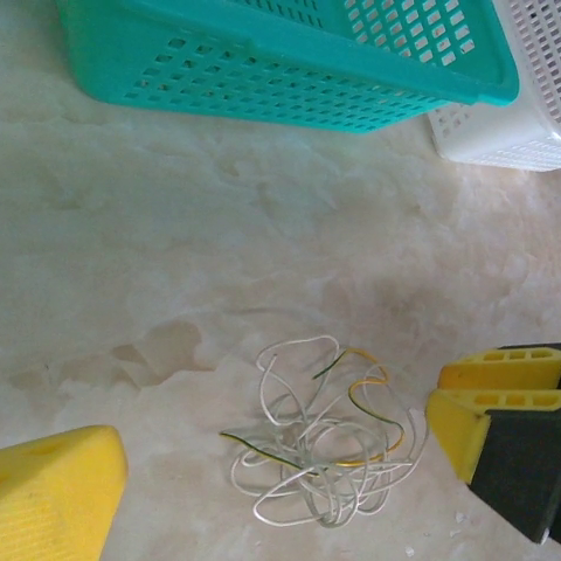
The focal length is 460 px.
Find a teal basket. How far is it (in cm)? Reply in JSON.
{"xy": [340, 64], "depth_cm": 17.9}
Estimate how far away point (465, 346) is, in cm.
34.6
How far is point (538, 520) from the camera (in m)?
0.18
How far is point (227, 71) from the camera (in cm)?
19.8
